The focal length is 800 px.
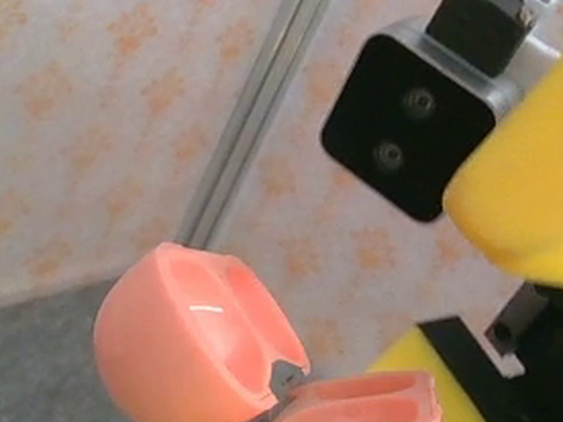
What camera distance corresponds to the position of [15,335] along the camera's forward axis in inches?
29.65

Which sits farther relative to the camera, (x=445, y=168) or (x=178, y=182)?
(x=178, y=182)

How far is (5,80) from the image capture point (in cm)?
64.5

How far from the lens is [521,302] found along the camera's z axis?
205 millimetres

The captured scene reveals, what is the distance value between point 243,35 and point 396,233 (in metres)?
0.26

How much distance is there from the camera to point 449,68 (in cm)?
20.3

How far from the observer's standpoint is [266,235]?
0.94 meters

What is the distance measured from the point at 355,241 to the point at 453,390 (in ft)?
2.27

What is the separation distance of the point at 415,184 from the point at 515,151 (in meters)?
0.11

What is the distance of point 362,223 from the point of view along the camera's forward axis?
86.6 cm

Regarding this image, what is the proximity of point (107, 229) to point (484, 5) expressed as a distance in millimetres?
704

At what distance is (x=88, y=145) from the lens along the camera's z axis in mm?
765

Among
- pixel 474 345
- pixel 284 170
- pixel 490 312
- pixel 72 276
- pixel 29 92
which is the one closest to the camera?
pixel 474 345

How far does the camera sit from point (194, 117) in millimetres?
860

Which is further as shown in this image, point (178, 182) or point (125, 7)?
point (178, 182)

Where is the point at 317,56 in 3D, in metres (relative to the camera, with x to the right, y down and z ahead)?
(0.040, -0.168, 0.870)

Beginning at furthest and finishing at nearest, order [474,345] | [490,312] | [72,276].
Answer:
[72,276], [490,312], [474,345]

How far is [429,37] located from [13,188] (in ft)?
1.91

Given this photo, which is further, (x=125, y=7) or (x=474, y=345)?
(x=125, y=7)

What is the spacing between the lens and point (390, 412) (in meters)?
0.08

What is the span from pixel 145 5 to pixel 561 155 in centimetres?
65.1

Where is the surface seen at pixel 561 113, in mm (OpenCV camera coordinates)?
(38, -13, 105)

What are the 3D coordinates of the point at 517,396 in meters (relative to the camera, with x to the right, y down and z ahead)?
(0.057, 0.045, 0.191)
